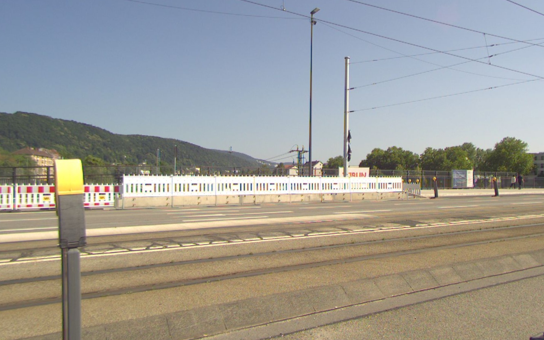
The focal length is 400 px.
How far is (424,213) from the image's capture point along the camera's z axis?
1230 centimetres

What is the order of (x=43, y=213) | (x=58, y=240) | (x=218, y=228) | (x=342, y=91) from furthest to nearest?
(x=342, y=91) > (x=43, y=213) > (x=218, y=228) > (x=58, y=240)

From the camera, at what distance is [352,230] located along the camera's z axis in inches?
333

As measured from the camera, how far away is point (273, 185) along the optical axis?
2176 cm

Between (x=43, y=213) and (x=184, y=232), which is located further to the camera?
(x=43, y=213)

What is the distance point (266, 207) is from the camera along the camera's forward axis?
1671cm

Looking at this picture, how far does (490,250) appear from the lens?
6512 millimetres

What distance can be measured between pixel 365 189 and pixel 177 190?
11804mm

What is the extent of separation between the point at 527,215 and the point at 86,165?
2348 centimetres

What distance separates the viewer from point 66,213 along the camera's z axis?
14477mm

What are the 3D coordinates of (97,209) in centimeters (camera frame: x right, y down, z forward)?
(-698, 151, 1629)

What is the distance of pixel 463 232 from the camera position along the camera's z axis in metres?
8.36

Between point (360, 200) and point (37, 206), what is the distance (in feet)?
51.3

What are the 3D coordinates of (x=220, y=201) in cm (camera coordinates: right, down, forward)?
(-254, 149, 2004)

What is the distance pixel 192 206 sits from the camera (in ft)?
57.4

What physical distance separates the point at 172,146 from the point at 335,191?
382 inches

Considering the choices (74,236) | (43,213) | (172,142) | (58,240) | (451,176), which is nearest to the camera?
(58,240)

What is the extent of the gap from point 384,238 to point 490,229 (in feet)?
9.76

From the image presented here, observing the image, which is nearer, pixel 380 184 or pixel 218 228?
pixel 218 228

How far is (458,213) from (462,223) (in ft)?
8.43

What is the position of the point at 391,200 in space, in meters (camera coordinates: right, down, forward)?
(6.47, 1.58, 21.47)

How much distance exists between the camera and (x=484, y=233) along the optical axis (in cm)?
836

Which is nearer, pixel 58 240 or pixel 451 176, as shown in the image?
pixel 58 240
